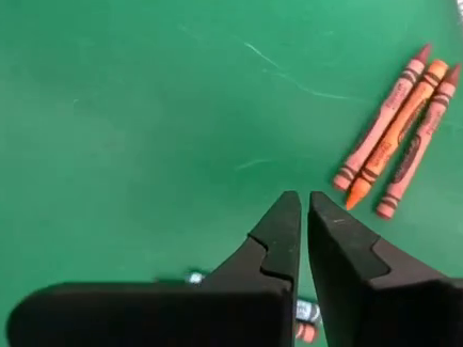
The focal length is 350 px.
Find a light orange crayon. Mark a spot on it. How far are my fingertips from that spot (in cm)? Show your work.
Where the fingertips would meet: pixel (308, 210), depth ≈ 10.9 cm
Light orange crayon: pixel (443, 95), depth ≈ 18.3 cm
Ahead = object depth − fingertip depth = 18.3 − 10.9 = 7.4 cm
Right of the fingertips ≈ 7.9 cm
Down from the fingertips ≈ -4.8 cm
Total distance = √(ahead² + right² + down²) = √(7.4² + 7.9² + (-4.8)²) = 11.8 cm
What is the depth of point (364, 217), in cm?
19.0
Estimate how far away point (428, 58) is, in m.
0.187
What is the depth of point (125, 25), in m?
0.180
